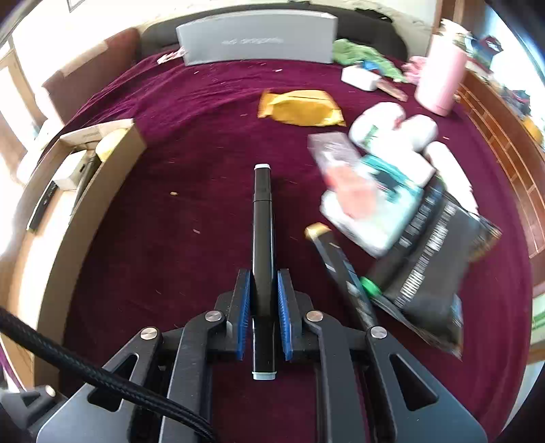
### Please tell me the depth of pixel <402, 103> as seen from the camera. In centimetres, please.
approximately 22.6 centimetres

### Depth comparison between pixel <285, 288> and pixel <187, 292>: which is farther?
pixel <187, 292>

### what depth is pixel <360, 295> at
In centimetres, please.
approximately 10.4 centimetres

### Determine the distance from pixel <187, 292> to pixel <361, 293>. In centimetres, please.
approximately 10.6 centimetres

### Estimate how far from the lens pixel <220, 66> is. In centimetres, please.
approximately 29.0 centimetres

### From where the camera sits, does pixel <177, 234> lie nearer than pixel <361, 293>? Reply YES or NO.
NO

